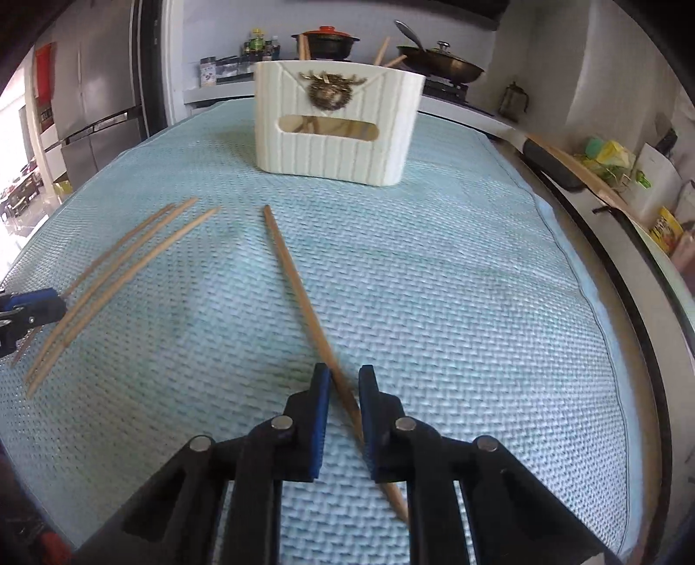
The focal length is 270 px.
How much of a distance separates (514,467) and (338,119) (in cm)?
26.3

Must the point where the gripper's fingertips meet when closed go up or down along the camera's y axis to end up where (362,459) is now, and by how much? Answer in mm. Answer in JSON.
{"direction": "down", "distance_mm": 33}

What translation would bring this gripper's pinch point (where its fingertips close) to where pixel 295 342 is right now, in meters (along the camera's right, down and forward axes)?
(-0.026, -0.015, 0.006)

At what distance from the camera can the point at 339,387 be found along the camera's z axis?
0.122 m

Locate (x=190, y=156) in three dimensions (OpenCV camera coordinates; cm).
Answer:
(-21.5, -20.3, 29.0)

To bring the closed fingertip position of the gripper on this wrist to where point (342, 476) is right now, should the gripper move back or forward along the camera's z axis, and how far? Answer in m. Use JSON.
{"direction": "back", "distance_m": 0.033}

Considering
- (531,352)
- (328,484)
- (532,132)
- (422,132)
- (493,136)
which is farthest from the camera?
(532,132)

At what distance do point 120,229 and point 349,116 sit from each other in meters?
0.240

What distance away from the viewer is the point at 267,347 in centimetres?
13.2

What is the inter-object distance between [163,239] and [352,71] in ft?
0.688

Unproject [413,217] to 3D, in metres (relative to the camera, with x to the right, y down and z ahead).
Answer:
(0.061, -0.072, 0.221)

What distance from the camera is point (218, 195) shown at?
0.222 m

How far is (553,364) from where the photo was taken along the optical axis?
13.9 cm

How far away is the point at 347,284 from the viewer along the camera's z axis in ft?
0.541

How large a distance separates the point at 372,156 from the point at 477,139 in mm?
478

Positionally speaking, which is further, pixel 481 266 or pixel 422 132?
pixel 422 132

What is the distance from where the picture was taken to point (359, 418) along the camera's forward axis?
0.114 m

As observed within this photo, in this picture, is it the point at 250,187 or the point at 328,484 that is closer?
the point at 328,484

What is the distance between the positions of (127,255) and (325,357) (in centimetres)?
18.2

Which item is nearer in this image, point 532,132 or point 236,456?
point 236,456

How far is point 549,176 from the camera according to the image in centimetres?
37.6

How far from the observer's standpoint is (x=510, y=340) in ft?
0.490

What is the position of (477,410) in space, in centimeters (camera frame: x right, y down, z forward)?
(7.0, 5.7, 11.9)

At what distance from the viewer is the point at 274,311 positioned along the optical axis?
146 mm

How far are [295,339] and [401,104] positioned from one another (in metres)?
0.211

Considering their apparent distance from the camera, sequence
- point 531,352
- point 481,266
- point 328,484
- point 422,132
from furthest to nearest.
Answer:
point 422,132
point 481,266
point 531,352
point 328,484

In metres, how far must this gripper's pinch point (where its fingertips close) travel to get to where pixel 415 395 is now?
0.037
